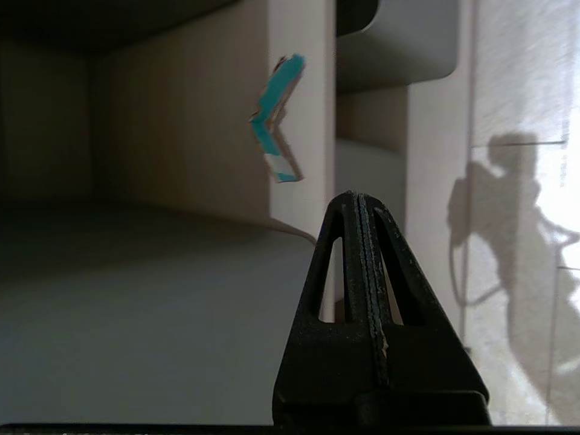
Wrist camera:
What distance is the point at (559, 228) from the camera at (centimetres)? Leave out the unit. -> 62.4
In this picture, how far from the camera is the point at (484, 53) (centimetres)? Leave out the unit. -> 68.9
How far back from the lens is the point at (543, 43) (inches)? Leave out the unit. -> 24.6
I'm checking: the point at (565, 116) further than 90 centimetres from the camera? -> no
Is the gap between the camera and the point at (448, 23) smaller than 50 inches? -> yes
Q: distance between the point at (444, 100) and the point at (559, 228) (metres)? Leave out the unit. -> 0.299
